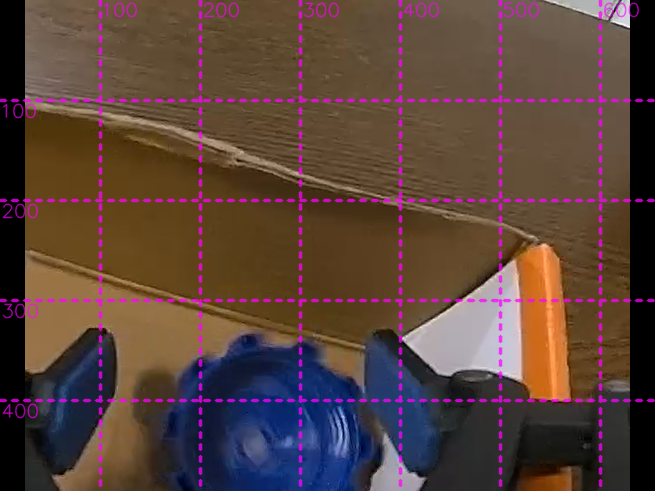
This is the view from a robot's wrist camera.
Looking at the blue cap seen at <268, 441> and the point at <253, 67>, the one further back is the point at <253, 67>.
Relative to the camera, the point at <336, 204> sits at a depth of 15.9 cm.
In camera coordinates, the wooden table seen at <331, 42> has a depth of 29.6 cm.
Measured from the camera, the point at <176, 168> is 15.6 cm away.
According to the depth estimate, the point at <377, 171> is 25.7 cm from the camera.
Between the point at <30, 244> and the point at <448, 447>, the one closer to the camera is the point at <448, 447>.
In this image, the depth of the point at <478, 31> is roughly 33.2 cm.
